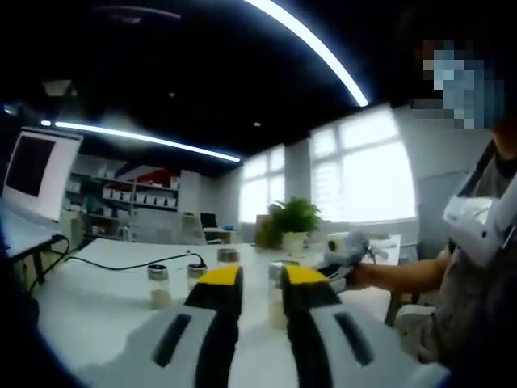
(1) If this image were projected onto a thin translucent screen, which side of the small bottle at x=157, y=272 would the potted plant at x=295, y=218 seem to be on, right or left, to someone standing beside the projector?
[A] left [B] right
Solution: [B]
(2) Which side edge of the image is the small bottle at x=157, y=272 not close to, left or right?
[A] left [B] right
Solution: [B]
